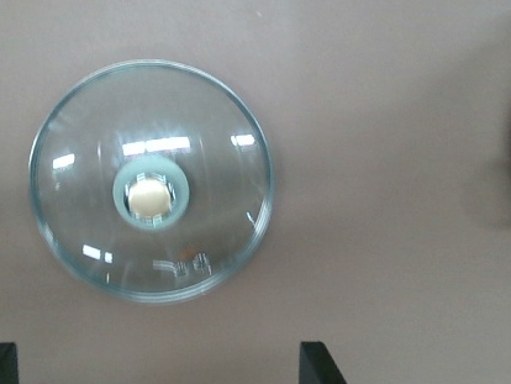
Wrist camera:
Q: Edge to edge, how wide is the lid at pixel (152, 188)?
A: 23.8 cm
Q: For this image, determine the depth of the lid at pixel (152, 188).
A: 41.8 cm
